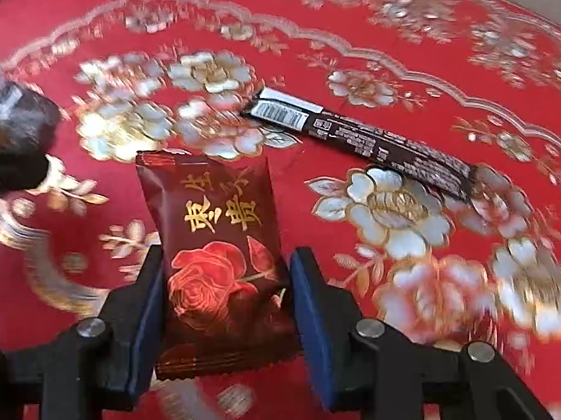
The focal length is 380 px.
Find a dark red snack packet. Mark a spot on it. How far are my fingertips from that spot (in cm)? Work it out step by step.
Where the fingertips would meet: pixel (233, 261), depth: about 12.9 cm
Dark red snack packet: pixel (229, 321), depth: about 9.5 cm
Ahead = object depth - fingertip depth = 9.5 - 12.9 = -3.4 cm
Right of the fingertips: about -0.1 cm
Down from the fingertips: about 0.7 cm
Straight-line distance = sqrt(ahead^2 + right^2 + down^2) = sqrt((-3.4)^2 + (-0.1)^2 + 0.7^2) = 3.5 cm
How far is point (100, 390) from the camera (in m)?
0.062
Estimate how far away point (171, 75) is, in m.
0.270
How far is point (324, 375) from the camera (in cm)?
6.7
